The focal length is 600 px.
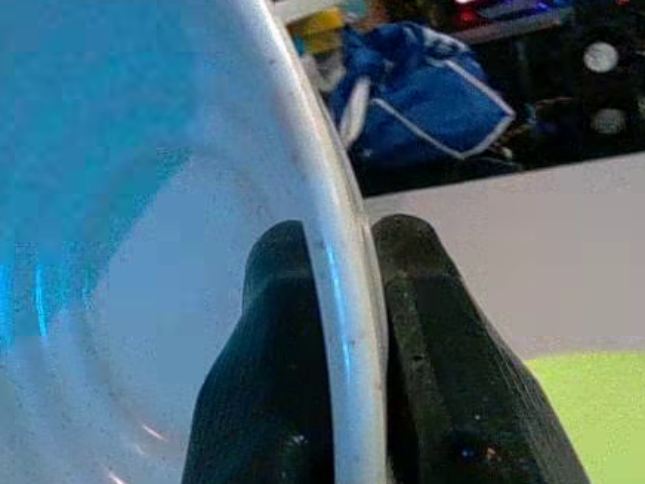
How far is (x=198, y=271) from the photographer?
0.123 meters

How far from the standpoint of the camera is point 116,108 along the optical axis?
11.9 centimetres

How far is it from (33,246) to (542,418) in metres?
0.121

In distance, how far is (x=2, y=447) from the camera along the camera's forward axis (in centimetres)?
14.1

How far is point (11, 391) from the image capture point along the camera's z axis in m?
0.142

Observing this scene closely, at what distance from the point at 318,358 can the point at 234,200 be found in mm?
57

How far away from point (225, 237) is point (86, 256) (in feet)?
0.139

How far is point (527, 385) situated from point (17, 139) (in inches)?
4.59

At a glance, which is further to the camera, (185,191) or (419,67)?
(419,67)

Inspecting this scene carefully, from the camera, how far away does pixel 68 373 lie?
0.142m

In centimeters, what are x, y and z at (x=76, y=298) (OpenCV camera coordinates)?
(-5.9, 1.3, 14.1)

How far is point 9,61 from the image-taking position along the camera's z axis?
11.8cm

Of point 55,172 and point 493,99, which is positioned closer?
point 55,172

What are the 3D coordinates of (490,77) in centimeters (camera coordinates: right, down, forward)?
(31.2, -30.5, 110.0)

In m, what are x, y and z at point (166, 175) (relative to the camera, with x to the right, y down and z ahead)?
(-0.032, -0.014, 0.123)

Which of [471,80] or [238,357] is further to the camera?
[471,80]

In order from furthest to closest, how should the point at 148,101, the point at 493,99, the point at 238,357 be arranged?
the point at 493,99, the point at 148,101, the point at 238,357

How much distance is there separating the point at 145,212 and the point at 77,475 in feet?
0.209

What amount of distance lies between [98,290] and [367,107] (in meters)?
0.840

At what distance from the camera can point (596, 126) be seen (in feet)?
3.393

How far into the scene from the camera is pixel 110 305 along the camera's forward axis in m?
0.138

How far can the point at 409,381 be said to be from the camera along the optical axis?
0.062m

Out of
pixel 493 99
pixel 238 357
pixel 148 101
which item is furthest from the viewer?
pixel 493 99
